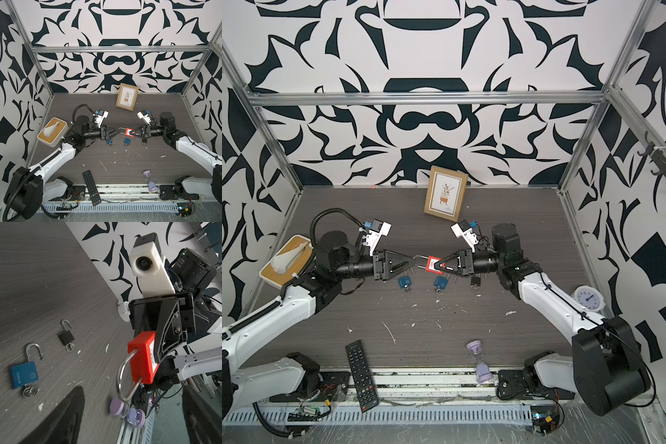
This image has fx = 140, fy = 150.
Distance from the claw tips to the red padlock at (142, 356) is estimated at 3.9 cm.
